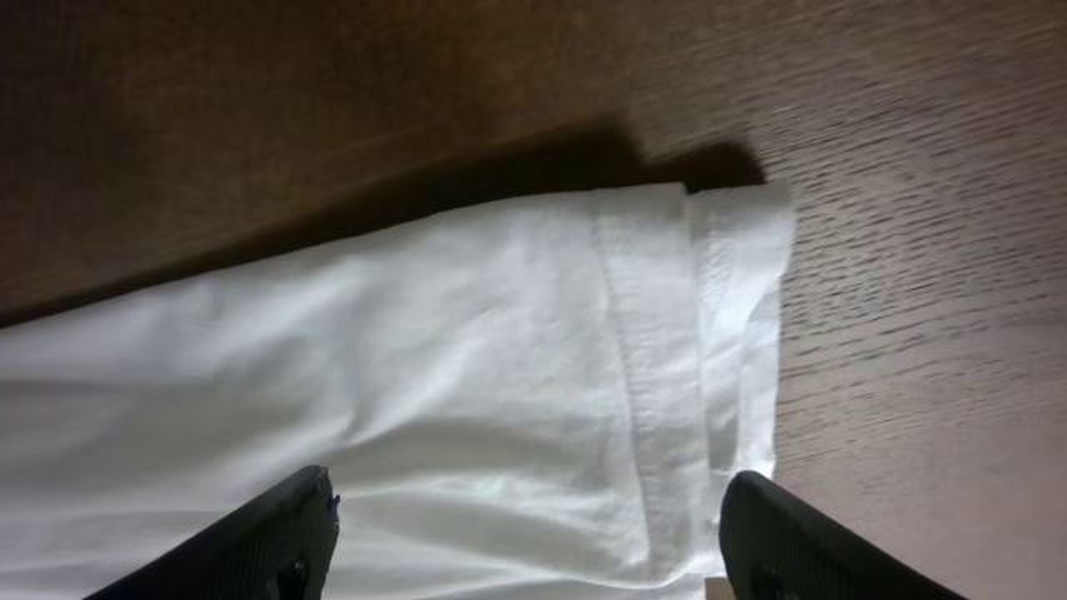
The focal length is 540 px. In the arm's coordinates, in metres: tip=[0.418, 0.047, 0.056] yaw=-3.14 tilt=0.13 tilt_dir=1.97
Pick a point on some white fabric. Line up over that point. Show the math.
White fabric: pixel (505, 355)
Going straight down, the gripper lands at: (519, 317)
Error right in the image ~ -0.003 m
Error up in the image ~ -0.012 m
Image right, in the arm's axes = (cos(yaw), sin(yaw)) = (cos(-3.14), sin(-3.14)) = (-1.000, -0.002)
Image up, in the arm's axes = (-sin(yaw), cos(yaw)) = (0.002, -1.000)
Move = error right * image right + error up * image up = -0.003 * (-1.000, -0.002) + (-0.012) * (0.002, -1.000) = (0.003, 0.012) m
New position = tip + move = (0.418, 0.047) + (0.003, 0.012) = (0.421, 0.059) m
Distance to move = sqrt(0.003**2 + 0.012**2) = 0.012 m
Lined up before the move (within 0.02 m)? 0.012 < 0.02, so yes
